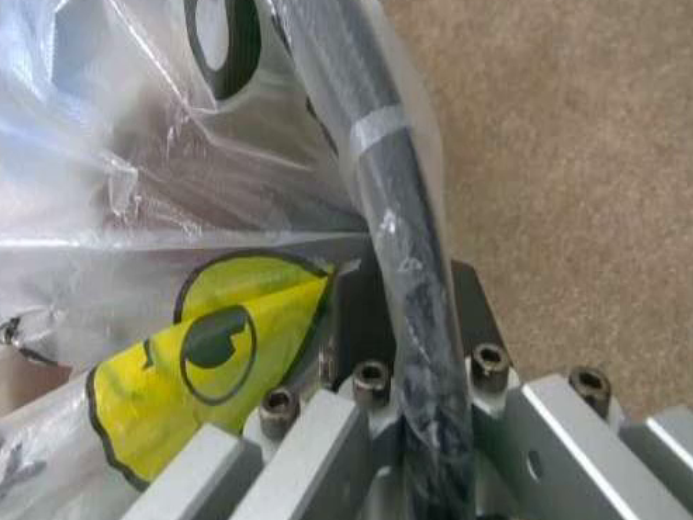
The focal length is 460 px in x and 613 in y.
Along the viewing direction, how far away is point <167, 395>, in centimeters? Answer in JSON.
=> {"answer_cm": 12.0}
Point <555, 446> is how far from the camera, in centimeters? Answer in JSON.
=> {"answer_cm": 7.5}
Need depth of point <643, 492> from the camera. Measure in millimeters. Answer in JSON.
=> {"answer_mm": 64}
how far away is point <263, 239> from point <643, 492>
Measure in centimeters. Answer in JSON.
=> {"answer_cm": 11.1}
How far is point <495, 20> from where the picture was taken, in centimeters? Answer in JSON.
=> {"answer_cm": 42.4}
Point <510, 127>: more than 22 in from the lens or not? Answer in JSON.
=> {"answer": false}
